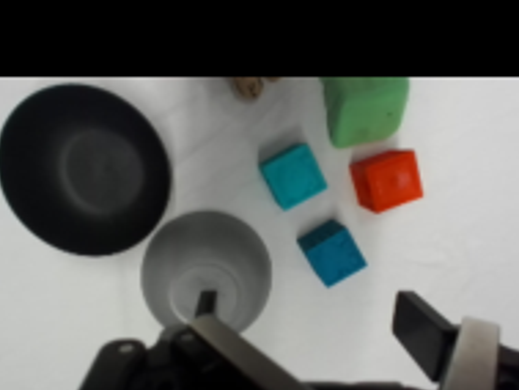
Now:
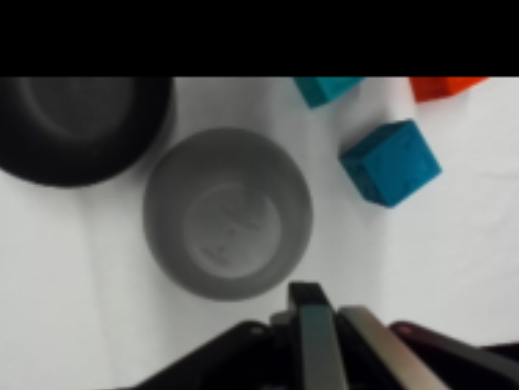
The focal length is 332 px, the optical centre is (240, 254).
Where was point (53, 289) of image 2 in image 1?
[67, 317]
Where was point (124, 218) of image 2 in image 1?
[127, 269]
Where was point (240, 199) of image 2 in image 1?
[212, 272]
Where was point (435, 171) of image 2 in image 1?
[362, 264]
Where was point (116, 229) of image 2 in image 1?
[120, 277]
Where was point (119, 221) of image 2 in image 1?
[123, 271]
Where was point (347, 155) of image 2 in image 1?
[302, 240]
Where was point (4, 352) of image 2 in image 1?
[23, 360]
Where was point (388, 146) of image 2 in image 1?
[328, 244]
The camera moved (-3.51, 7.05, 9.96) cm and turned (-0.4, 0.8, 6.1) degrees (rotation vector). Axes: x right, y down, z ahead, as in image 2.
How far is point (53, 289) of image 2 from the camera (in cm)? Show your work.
In image 1: (67, 317)
Lens distortion: small
Corrected for the turn = (67, 317) rotated by (0.4, -0.8, -6.1) degrees = (69, 333)
Parallax in y = 333 − 289 = 44 px
Pixels from centre = 333 − 254 = 79 px
Depth = (focal length × move down − pixels from centre × move ahead) ÷ parallax = (332 × 7.05 − 79 × 9.96) ÷ 44 = (2340.6 − 786.84) ÷ 44 = 1553.76 ÷ 44 = 35.3 cm
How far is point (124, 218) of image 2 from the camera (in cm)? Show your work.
In image 1: (127, 269)
Lens distortion: small
Corrected for the turn = (127, 269) rotated by (0.4, -0.8, -6.1) degrees = (124, 279)
Parallax in y = 279 − 218 = 61 px
Pixels from centre = 279 − 254 = 25 px
Depth = (focal length × move down − pixels from centre × move ahead) ÷ parallax = (332 × 7.05 − 25 × 9.96) ÷ 61 = (2340.6 − 249) ÷ 61 = 2091.6 ÷ 61 = 34.3 cm
